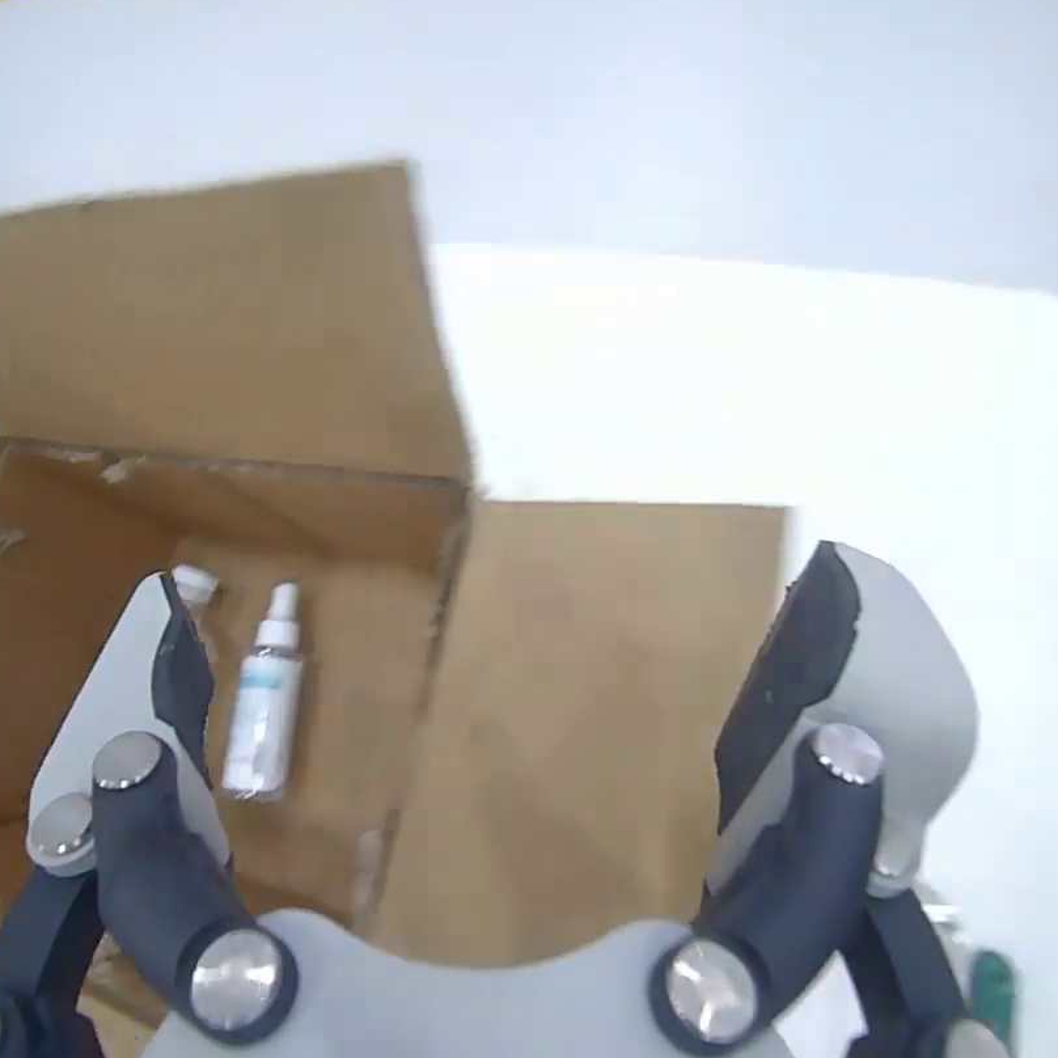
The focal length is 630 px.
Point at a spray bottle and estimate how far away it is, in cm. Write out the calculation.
Location: (267, 699)
Opposite edges: (251, 798), (285, 582)
Span in the image = sqrt((285 - 251)^2 + (798 - 582)^2) = 219 px
True span ≈ 14.0 cm
Depth = focal length * true span / span in the image = 630 * 14.0 / 219 = 40.3 cm
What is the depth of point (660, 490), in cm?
39.9
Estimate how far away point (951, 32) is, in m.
1.111
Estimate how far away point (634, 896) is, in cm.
19.1
